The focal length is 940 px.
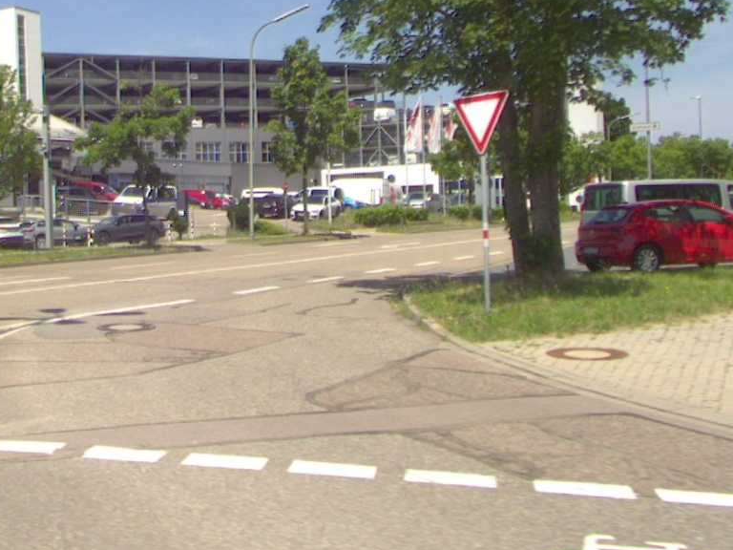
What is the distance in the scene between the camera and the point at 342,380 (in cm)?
895

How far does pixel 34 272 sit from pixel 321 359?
15.9 m

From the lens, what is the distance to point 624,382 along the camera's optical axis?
30.0 ft

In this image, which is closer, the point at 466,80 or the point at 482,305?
the point at 482,305

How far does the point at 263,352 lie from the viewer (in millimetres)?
10537

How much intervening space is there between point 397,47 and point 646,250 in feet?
23.0

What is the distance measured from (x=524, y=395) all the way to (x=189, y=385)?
2.87 meters

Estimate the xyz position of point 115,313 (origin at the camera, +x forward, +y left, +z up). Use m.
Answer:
(14.28, 3.91, -0.60)

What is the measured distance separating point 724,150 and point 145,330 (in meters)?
69.3

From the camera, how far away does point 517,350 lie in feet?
35.8

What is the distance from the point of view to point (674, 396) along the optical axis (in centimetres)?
864

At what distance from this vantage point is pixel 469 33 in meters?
13.5

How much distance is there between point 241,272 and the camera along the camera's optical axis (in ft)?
78.4

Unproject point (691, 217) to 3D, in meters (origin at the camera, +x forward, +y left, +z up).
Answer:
(20.37, -6.24, 1.15)

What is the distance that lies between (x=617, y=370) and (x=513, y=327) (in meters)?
2.54

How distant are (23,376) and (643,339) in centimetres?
688

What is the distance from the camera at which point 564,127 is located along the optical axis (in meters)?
15.2

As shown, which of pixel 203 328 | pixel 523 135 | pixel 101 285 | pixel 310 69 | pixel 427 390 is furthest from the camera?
pixel 310 69

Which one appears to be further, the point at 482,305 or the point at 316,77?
the point at 316,77

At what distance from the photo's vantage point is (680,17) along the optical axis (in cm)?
1604

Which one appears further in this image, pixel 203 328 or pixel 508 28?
pixel 508 28

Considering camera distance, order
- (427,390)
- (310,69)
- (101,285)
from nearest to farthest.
(427,390)
(101,285)
(310,69)

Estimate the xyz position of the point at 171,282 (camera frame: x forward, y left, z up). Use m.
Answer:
(20.63, 4.34, -0.18)
